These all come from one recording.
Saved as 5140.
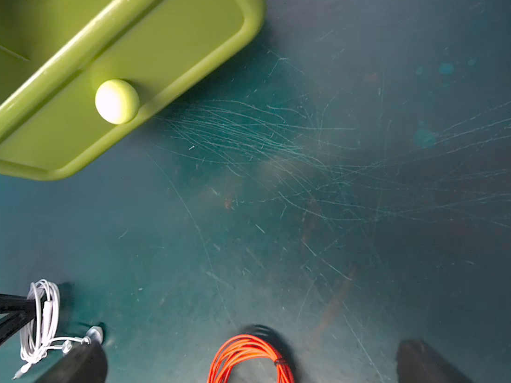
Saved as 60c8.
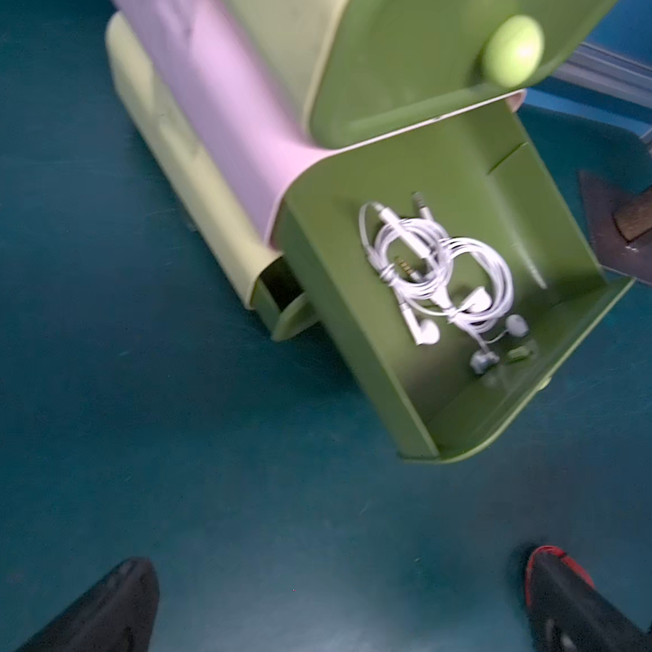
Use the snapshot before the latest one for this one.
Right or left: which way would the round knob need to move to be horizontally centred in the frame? right
